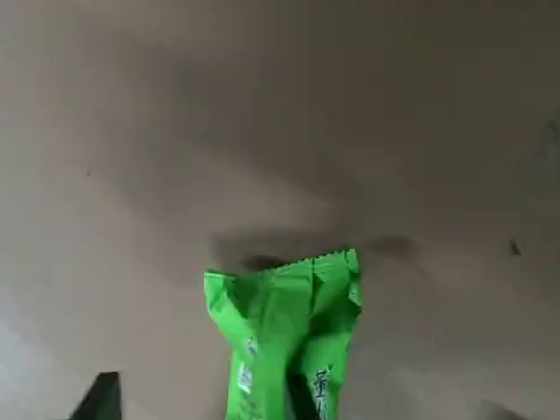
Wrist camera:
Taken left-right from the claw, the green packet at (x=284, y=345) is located 27 mm to the right.
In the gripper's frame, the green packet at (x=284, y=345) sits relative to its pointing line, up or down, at 15 mm up.
